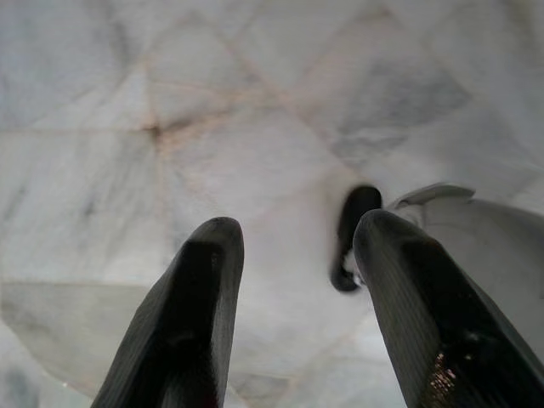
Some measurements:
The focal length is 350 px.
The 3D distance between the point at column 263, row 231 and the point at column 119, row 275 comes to 31.0 cm.
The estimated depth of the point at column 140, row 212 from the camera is 69.0 cm.
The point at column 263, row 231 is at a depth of 66.6 cm.
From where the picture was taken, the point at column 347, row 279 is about 64.8 cm away.
